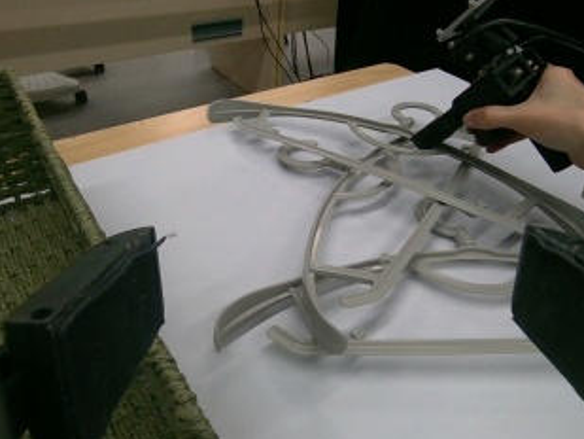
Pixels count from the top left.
Of the spot at pixel (199, 351) and the spot at pixel (4, 46), the one farther from the camera is the spot at pixel (4, 46).
The depth of the spot at pixel (38, 72) is 123.6 cm.
From the camera's viewpoint, the closer of the spot at pixel (498, 218) and the spot at pixel (401, 315) is the spot at pixel (401, 315).
A straight line from the spot at pixel (547, 120) to the spot at pixel (401, 315) would be 18.9 cm long.
The spot at pixel (373, 309) has a depth from the camera of 30.6 cm.
The distance between the lens and the spot at pixel (547, 120) is 31.6 cm.
